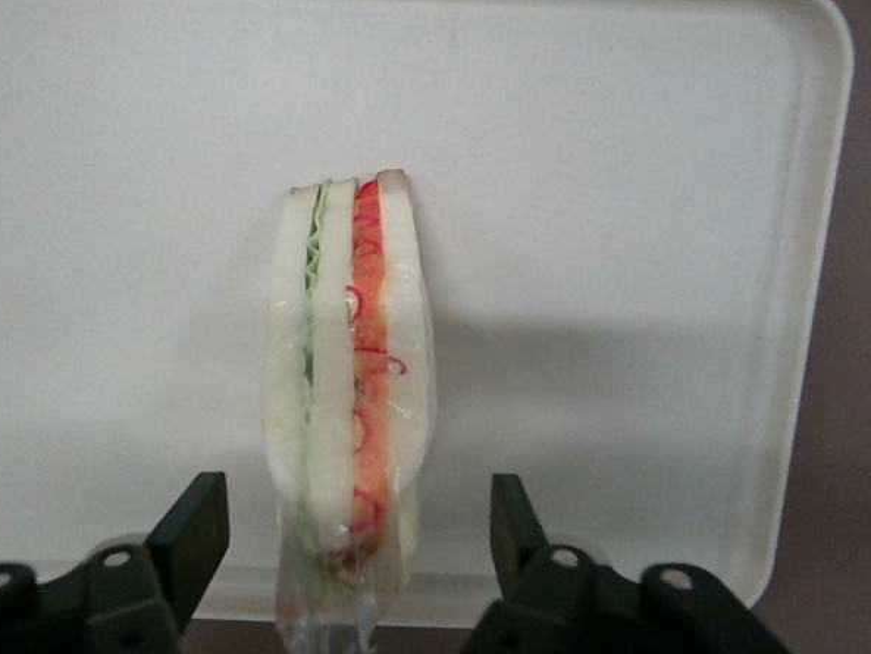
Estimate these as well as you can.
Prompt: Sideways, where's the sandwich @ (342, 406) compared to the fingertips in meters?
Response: left 0.006 meters

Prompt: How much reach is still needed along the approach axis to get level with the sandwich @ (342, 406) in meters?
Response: 0.005 meters

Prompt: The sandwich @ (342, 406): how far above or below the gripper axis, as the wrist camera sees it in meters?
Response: up 0.024 meters

